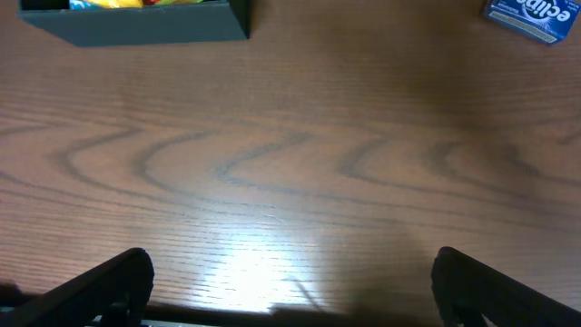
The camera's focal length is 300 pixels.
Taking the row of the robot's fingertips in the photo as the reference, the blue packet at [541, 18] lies above it.
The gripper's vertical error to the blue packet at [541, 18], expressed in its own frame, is 80 millimetres up.
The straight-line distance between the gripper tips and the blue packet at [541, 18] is 356 millimetres.
